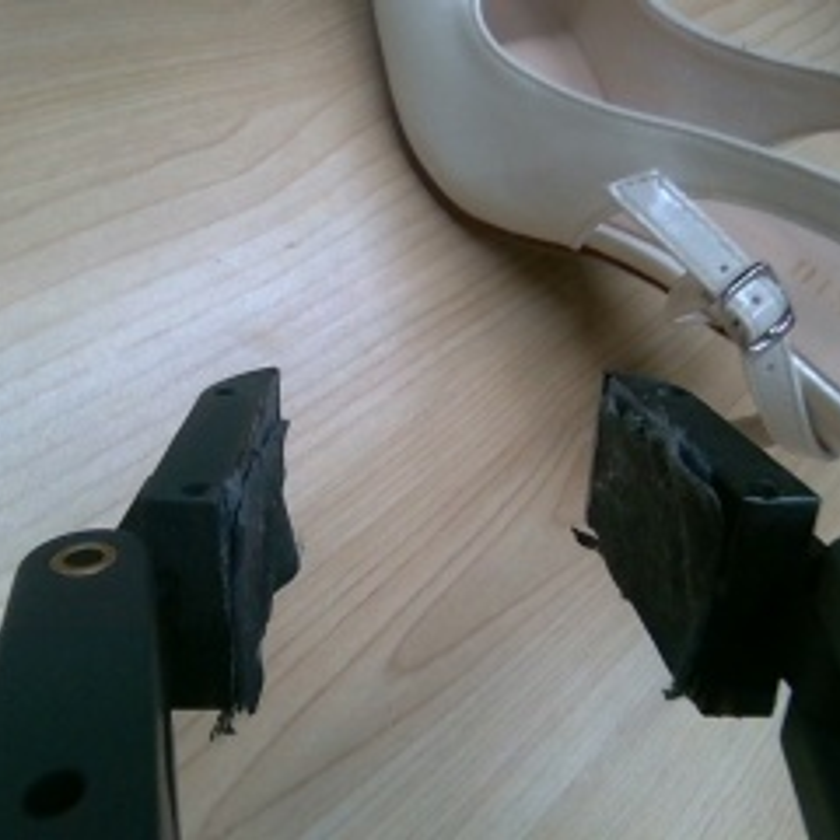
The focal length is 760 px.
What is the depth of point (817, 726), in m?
0.071
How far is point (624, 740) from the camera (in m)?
0.182
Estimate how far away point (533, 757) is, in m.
0.171
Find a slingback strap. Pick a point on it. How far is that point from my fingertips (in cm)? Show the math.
Where the fingertips would meet: at (432, 433), depth ≈ 11.2 cm
Slingback strap: at (733, 295), depth ≈ 14.2 cm
Ahead = object depth - fingertip depth = 14.2 - 11.2 = 3.0 cm
Right of the fingertips ≈ 5.9 cm
Down from the fingertips ≈ -2.5 cm
Total distance = √(ahead² + right² + down²) = √(3.0² + 5.9² + (-2.5)²) = 7.1 cm
